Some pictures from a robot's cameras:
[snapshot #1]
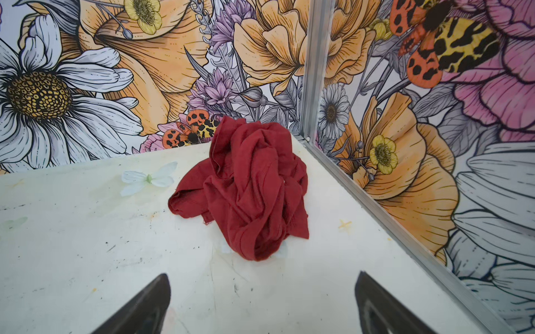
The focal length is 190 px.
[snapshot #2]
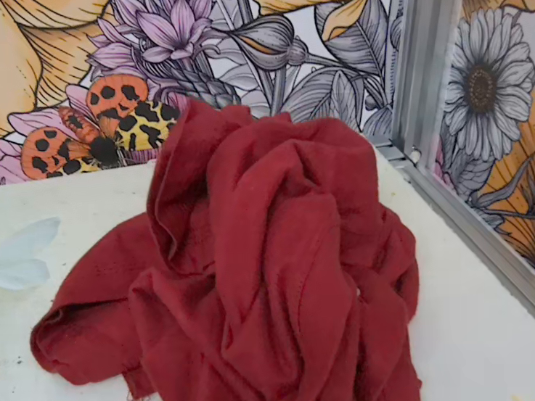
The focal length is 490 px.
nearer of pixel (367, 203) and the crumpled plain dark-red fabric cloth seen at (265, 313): The crumpled plain dark-red fabric cloth seen at (265, 313).
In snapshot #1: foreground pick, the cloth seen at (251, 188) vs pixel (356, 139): The cloth seen at (251, 188).
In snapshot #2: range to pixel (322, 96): 50 cm.
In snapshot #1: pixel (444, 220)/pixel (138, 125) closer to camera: Pixel (444, 220).
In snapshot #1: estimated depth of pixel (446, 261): 26 cm.
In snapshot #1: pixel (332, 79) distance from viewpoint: 42 cm.
